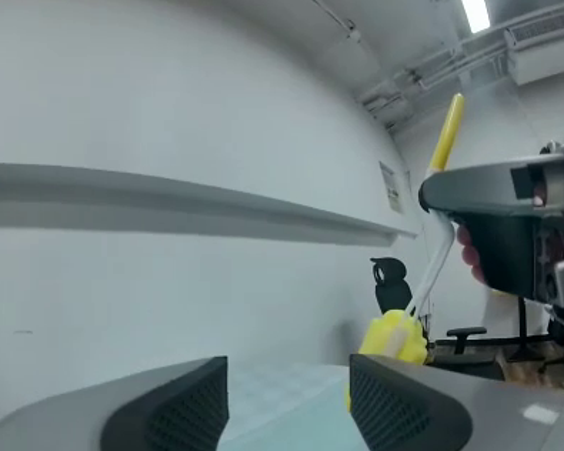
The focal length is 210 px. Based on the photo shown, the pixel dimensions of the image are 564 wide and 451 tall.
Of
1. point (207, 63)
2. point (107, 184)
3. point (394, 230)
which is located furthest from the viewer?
point (394, 230)

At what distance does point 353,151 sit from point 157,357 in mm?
2009

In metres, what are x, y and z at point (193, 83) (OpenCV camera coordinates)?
(-0.432, -0.704, 0.936)

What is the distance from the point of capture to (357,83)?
2284 mm

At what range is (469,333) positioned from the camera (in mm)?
949

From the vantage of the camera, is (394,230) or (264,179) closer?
(264,179)

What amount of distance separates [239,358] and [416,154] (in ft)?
10.79

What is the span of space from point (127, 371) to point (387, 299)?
1.20 meters

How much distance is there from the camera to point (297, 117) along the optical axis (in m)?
1.43

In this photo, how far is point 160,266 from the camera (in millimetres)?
774

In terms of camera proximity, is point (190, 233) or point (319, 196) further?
point (319, 196)

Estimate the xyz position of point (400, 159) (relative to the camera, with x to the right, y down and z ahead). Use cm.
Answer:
(174.6, -102.5, 292.6)

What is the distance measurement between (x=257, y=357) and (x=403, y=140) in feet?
11.13

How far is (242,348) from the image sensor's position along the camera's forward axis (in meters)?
0.87

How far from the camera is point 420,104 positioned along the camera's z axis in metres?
2.60

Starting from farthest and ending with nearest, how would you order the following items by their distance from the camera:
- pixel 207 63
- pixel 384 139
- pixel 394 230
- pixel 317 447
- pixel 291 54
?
pixel 384 139, pixel 394 230, pixel 291 54, pixel 207 63, pixel 317 447

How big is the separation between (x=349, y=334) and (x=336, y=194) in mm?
1007

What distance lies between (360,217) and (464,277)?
1.81 m

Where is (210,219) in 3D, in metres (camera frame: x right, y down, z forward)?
(-0.331, -0.033, 0.979)

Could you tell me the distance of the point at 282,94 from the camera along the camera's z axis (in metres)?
1.39

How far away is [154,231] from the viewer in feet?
2.61

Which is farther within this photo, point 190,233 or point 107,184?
point 190,233

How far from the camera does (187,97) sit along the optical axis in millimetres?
893
